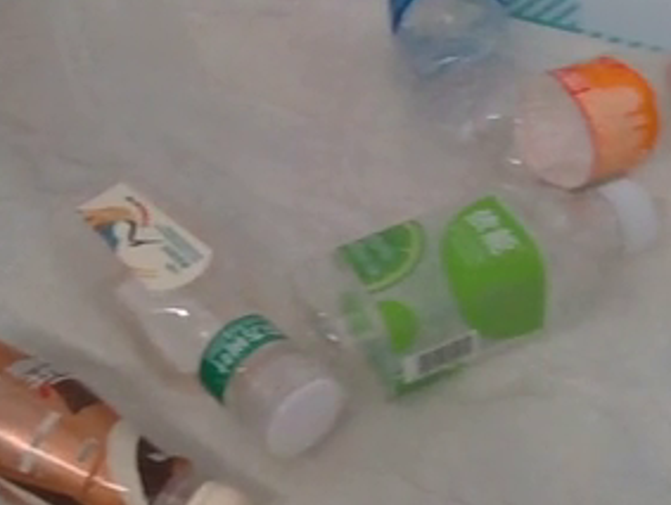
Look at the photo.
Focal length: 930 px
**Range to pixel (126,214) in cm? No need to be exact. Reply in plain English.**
Measured from the camera, pixel (126,214) is 42 cm away.

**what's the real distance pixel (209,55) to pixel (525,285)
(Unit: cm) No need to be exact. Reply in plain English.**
Pixel (209,55) and pixel (525,285) are 31 cm apart.

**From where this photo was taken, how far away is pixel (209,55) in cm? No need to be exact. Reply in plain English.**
From the lens, pixel (209,55) is about 61 cm away.

